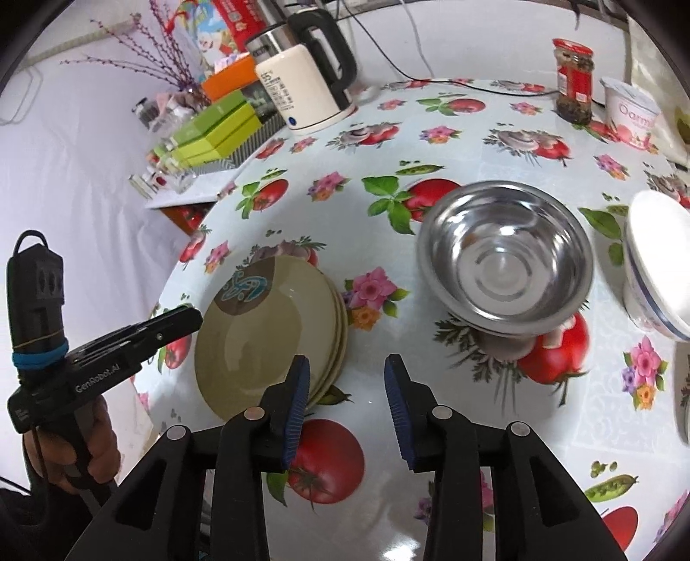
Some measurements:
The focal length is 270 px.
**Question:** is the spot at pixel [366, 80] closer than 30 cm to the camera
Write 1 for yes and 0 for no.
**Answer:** 0

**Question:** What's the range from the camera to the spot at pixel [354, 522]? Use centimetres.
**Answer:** ~13.2 cm

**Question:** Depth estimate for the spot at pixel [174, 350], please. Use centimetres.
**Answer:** ~29.1 cm

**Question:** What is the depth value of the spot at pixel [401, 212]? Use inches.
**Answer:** ~9.7 in

